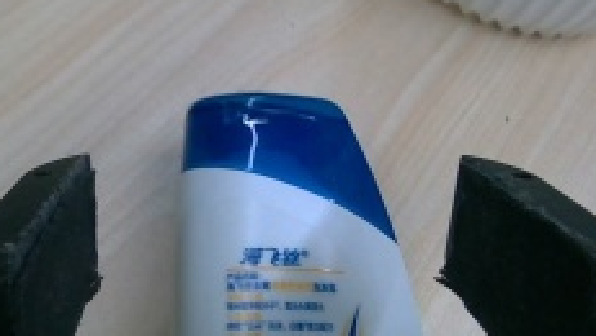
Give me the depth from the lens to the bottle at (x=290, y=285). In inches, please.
4.7 in.
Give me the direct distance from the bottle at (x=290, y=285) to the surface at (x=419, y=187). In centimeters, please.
7.0 cm.
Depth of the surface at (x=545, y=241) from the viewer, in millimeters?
82 mm.
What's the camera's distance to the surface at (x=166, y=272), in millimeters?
150 mm.
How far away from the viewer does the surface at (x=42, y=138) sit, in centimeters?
15.8 cm.
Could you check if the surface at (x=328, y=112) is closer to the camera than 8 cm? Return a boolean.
False
